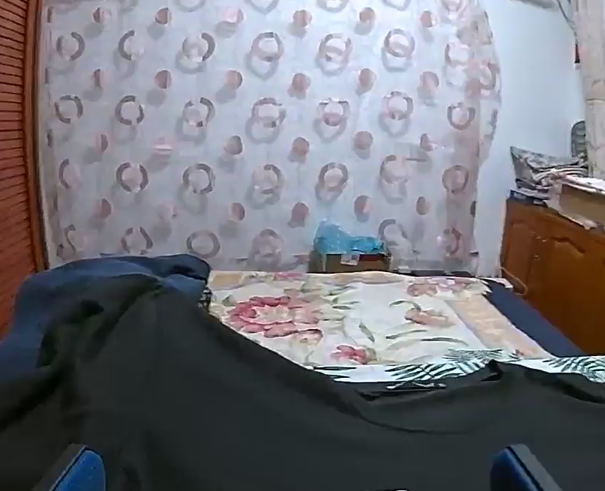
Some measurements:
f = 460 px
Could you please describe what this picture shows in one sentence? A black garment is held up or spread out in the foreground of a bedroom, with floral and leaf-patterned bedding behind it, a patterned curtain at the back and wooden furniture on the right.
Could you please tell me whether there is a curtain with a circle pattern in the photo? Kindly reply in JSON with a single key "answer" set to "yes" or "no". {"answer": "yes"}
Which sits further from the lens, the point at (534, 273) or the point near (45, 298)? The point at (534, 273)
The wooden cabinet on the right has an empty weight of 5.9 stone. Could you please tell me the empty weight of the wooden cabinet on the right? 5.9 stone
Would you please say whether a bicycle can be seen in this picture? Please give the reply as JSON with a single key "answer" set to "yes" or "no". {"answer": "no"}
what's the real distance the point near (45, 298) to the point at (534, 273) 219 cm
